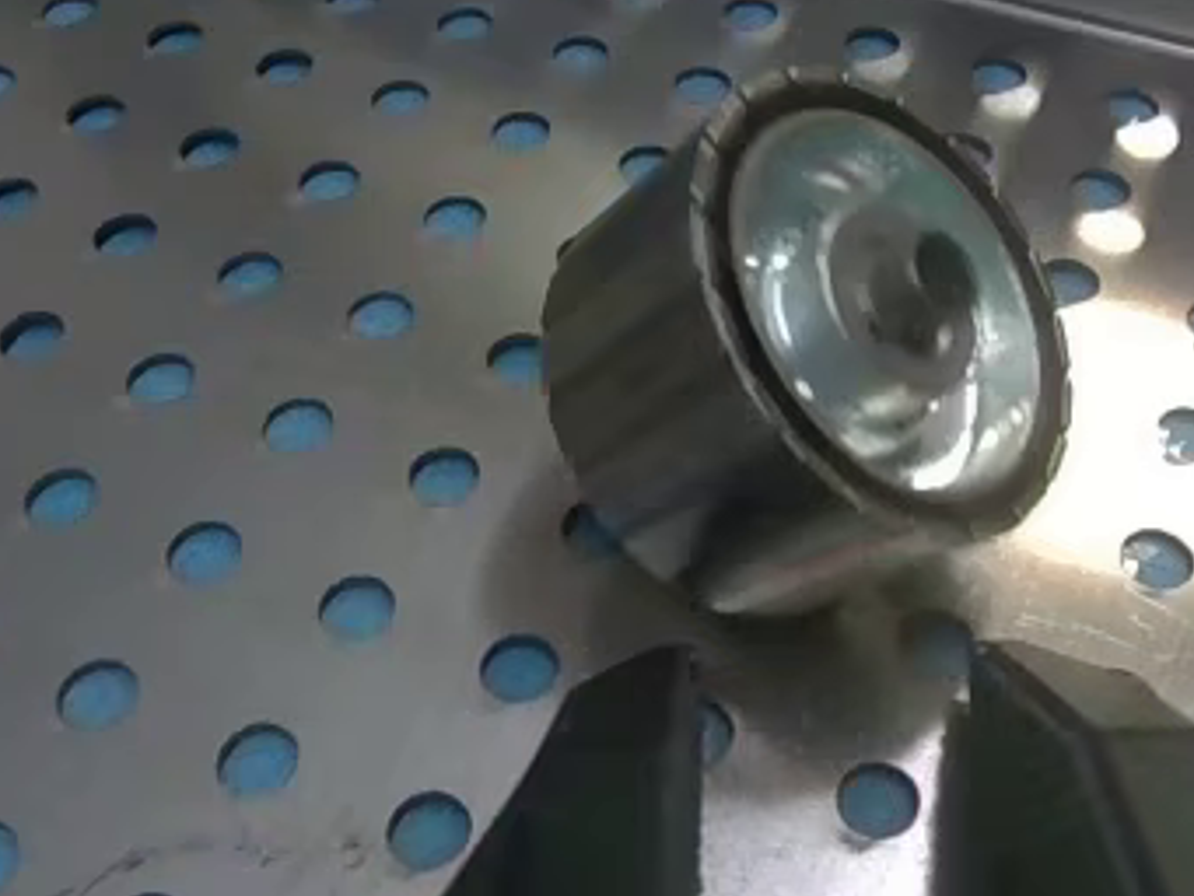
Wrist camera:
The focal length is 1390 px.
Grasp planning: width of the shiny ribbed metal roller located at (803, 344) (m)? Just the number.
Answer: 0.040
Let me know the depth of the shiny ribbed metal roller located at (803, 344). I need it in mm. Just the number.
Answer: 97
